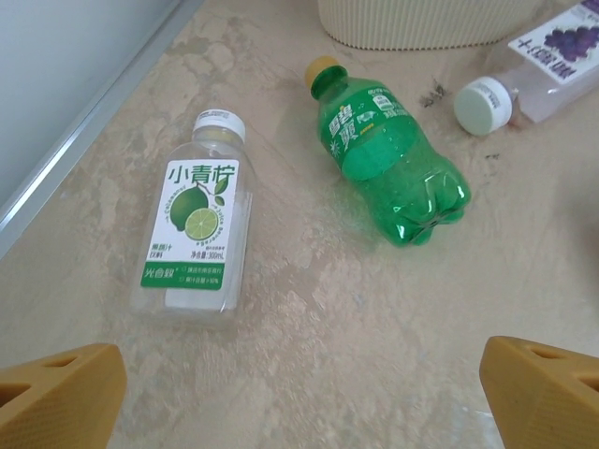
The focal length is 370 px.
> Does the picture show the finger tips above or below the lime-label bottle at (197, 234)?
Below
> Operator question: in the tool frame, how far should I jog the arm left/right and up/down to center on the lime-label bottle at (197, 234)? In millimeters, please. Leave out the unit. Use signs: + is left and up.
[+65, -38]
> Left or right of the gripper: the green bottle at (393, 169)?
right
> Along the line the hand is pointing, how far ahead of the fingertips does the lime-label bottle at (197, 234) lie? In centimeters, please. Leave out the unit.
13.7
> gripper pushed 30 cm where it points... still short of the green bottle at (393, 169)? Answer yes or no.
No
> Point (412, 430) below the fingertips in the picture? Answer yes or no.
Yes
